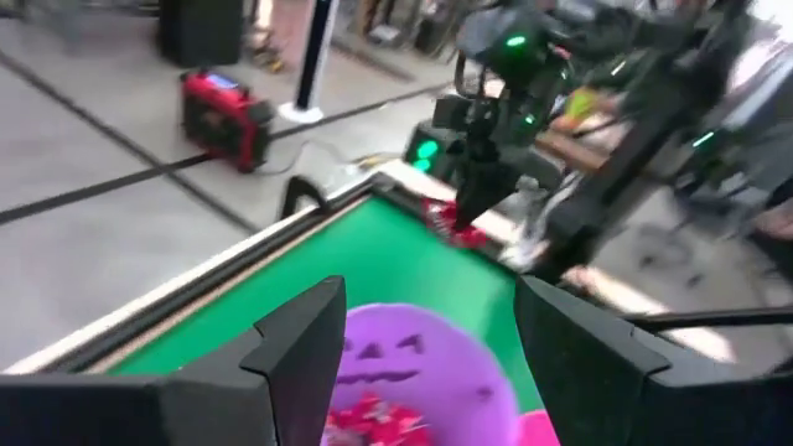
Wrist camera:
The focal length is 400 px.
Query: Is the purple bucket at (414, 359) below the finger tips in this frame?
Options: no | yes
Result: yes
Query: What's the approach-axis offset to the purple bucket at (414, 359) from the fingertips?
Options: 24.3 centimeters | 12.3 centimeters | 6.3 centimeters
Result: 24.3 centimeters
